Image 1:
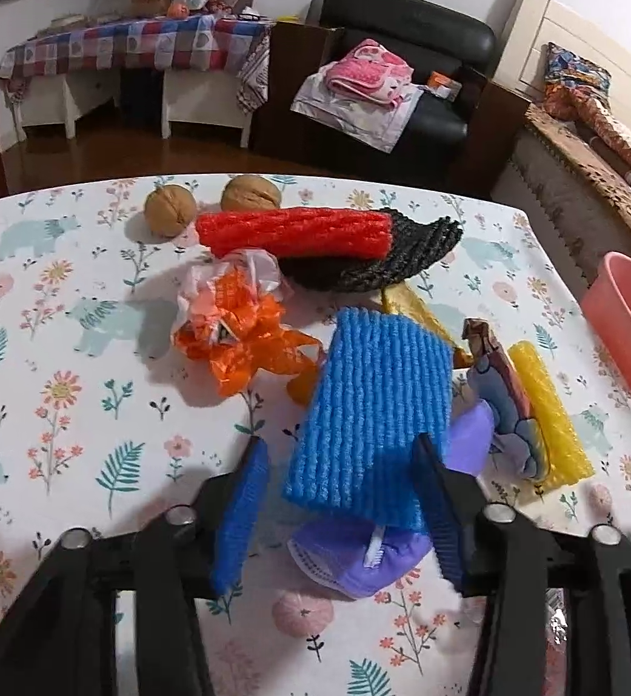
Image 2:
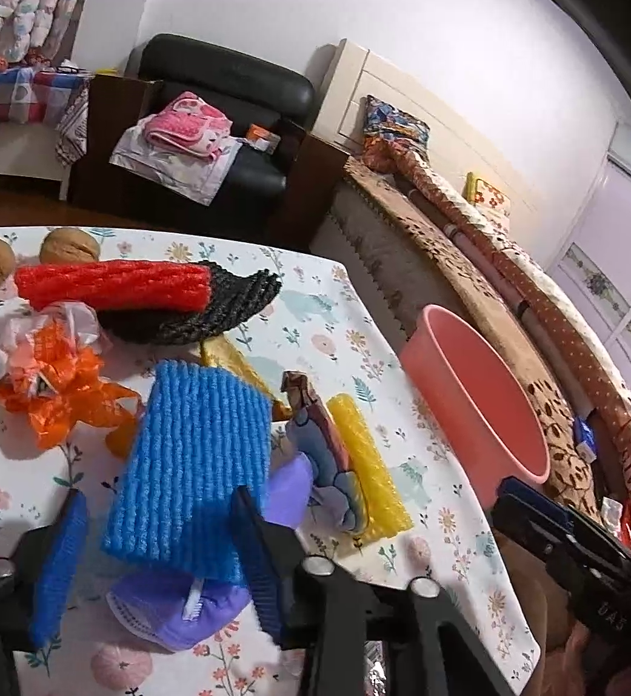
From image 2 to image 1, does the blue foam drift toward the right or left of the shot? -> Right.
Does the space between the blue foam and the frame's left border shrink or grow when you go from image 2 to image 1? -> Grow.
